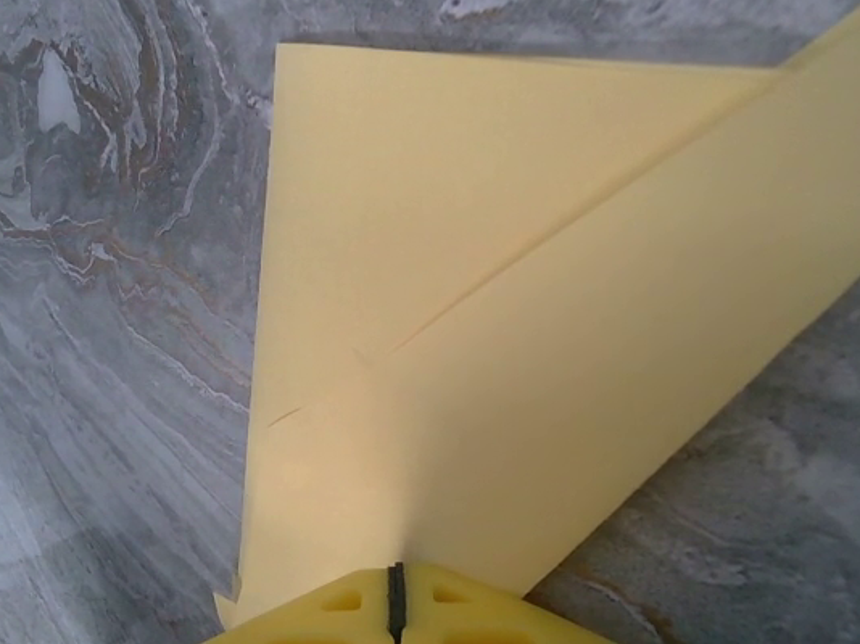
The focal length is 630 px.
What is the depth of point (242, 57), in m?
0.099
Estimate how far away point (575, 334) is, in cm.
7.0
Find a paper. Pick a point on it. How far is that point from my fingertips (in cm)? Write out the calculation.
Where the fingertips would meet: at (399, 599), depth: about 9.3 cm
Paper: at (535, 264), depth: about 7.1 cm
Ahead = object depth - fingertip depth = 7.1 - 9.3 = -2.2 cm
Right of the fingertips: about 1.5 cm
Down from the fingertips: about -4.6 cm
Straight-line distance = sqrt(ahead^2 + right^2 + down^2) = sqrt((-2.2)^2 + 1.5^2 + (-4.6)^2) = 5.3 cm
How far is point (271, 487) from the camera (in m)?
0.113
